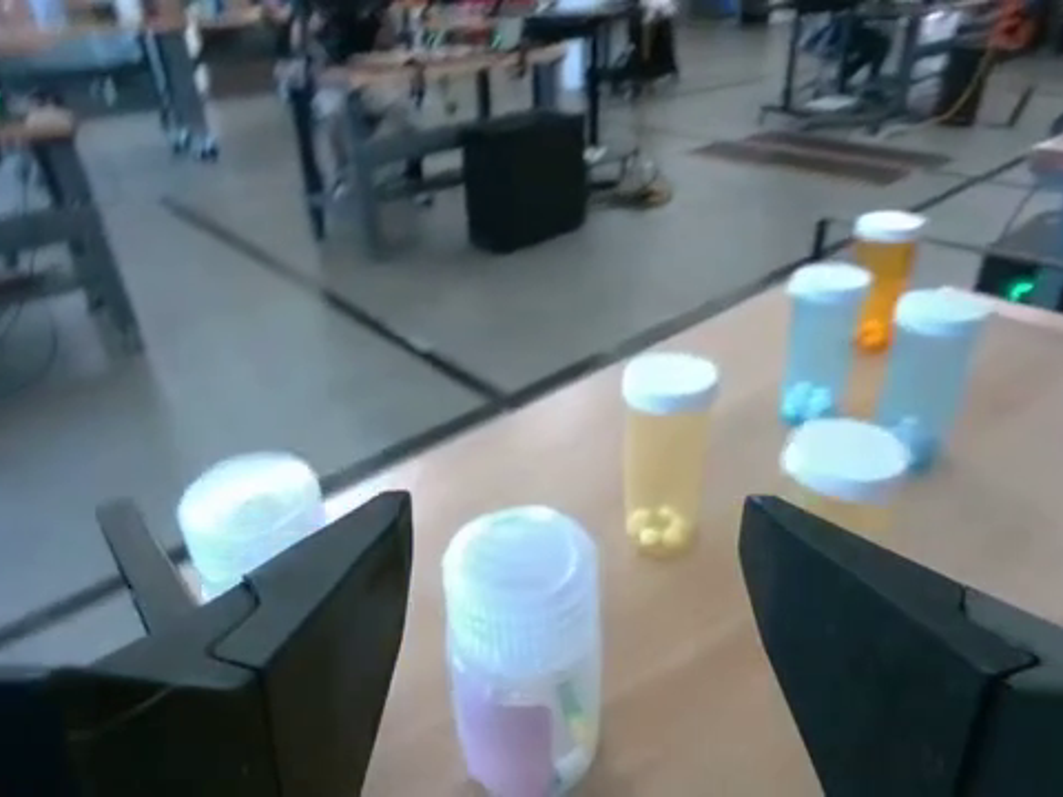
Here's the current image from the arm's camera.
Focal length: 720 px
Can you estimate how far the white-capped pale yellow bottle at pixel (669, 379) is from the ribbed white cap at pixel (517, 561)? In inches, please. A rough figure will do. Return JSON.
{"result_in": 3}
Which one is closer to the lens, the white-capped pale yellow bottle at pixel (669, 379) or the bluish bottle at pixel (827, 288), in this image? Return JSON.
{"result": "white-capped pale yellow bottle"}
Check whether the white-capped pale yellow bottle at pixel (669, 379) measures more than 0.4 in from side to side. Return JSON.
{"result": true}
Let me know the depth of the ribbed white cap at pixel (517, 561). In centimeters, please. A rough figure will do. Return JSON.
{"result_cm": 15}
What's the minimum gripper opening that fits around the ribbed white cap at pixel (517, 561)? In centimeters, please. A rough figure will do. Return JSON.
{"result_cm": 3}
